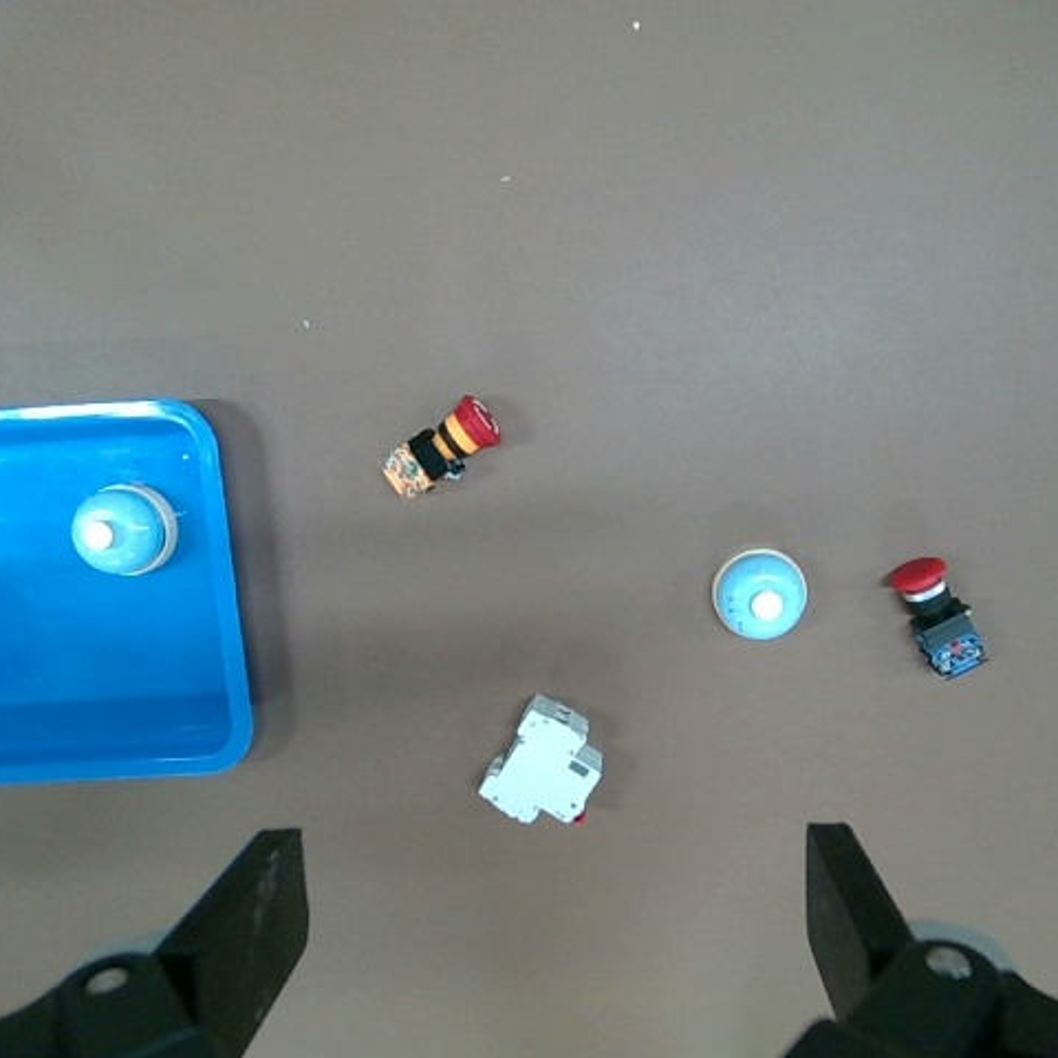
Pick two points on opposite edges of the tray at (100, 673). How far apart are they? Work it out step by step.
True span: about 26.2 cm
Edge pixels: (61, 406), (78, 778)
Span in the image = sqrt((78 - 61)^2 + (778 - 406)^2) = 372 px
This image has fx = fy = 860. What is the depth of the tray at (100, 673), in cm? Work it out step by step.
Depth = focal length * true span / span in the image = 860 * 26.2 / 372 = 60.6 cm
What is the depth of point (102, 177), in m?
0.571
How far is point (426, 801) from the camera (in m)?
0.633
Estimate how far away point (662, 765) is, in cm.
62.4
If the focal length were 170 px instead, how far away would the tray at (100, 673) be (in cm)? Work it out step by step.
Depth = focal length * true span / span in the image = 170 * 26.2 / 372 = 12.0 cm
